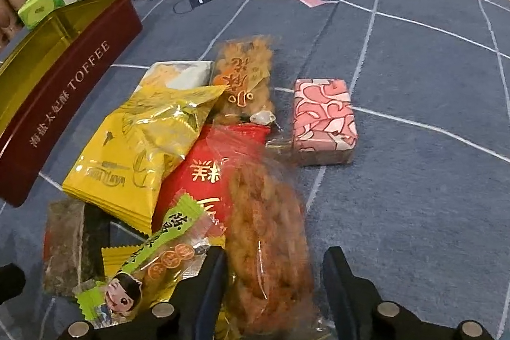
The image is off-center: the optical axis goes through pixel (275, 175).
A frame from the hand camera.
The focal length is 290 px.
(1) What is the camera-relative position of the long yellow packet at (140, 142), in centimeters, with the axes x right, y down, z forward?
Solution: -6.8, -1.9, 13.6
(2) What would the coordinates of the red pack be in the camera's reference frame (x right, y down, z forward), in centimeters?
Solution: -3.7, -0.2, 14.5
